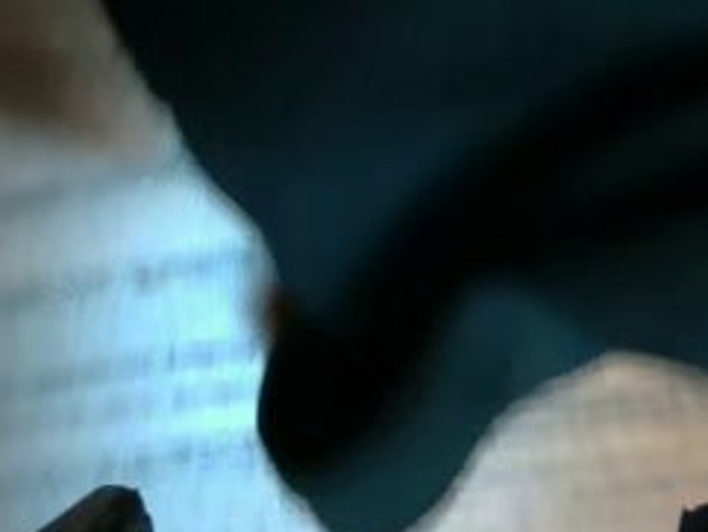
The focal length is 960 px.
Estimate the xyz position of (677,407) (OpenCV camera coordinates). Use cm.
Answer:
(5.5, 2.4, 16.0)

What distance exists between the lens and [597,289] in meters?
0.142

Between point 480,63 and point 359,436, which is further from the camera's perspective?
point 359,436

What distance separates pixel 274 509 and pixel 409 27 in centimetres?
8.1

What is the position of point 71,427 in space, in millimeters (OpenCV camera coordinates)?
(-41, 23, 144)

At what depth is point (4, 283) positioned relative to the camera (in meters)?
0.131

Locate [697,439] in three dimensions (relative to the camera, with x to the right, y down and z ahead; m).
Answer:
(0.060, 0.030, 0.164)

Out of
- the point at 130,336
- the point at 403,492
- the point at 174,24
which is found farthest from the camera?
the point at 403,492

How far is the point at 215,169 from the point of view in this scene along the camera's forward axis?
12.6 centimetres

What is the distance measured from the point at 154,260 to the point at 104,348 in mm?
16

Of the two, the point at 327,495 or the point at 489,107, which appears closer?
the point at 489,107

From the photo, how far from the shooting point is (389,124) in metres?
0.127

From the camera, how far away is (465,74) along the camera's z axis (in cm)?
12.5

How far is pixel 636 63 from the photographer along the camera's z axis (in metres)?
0.128

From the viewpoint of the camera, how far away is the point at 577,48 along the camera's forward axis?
126mm

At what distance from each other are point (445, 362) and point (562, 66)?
47 millimetres

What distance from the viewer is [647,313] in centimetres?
14.6

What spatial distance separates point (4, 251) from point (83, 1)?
3.6 cm

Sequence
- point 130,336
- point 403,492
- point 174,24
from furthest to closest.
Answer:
point 403,492
point 130,336
point 174,24

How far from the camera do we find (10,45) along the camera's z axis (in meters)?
0.115

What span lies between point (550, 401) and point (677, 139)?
0.047 m

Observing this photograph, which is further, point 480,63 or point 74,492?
point 74,492
